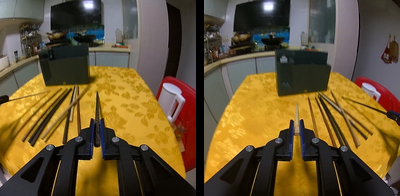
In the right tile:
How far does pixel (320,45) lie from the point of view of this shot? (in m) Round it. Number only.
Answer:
1.01
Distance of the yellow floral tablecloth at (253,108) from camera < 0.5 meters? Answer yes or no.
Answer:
Yes.
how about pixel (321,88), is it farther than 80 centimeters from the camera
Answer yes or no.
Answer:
No.
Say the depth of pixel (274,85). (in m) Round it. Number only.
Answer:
0.41
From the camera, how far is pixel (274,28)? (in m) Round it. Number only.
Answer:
1.11
